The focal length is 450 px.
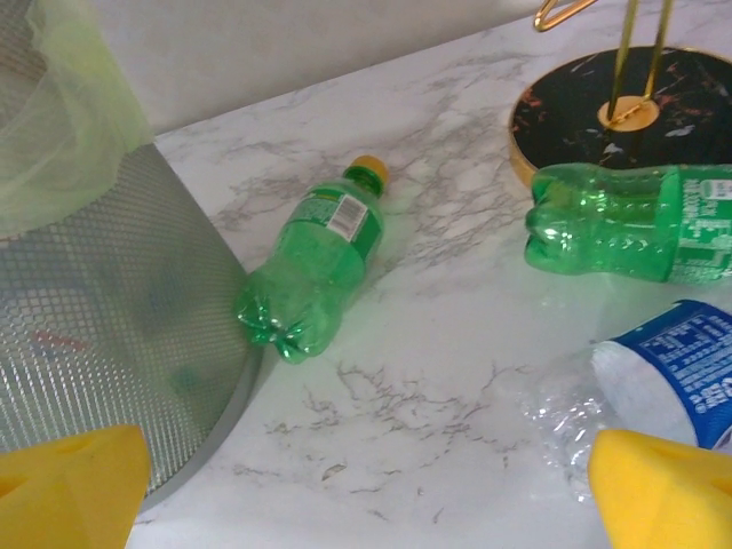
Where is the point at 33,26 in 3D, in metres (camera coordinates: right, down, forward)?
(-0.108, -0.082, 0.145)

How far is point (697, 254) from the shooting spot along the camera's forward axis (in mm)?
207

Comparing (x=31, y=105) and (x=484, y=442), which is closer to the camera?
(x=31, y=105)

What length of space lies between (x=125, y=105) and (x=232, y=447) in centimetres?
19.6

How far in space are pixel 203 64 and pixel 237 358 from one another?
1.129ft

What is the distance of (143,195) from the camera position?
0.679ft

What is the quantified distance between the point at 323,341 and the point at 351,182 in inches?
4.40

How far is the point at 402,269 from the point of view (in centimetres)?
30.8

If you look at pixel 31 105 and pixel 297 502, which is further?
pixel 297 502

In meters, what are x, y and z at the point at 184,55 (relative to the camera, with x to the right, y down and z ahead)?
(-0.185, -0.228, 0.457)

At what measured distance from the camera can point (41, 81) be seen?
0.141m

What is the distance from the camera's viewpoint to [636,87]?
1.013 feet

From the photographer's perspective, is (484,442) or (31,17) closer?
(31,17)

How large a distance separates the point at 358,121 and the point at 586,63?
0.192 meters

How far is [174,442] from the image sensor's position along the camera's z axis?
244mm

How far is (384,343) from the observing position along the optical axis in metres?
0.280

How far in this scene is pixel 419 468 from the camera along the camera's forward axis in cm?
23.4

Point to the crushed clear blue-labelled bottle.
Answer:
[652, 389]
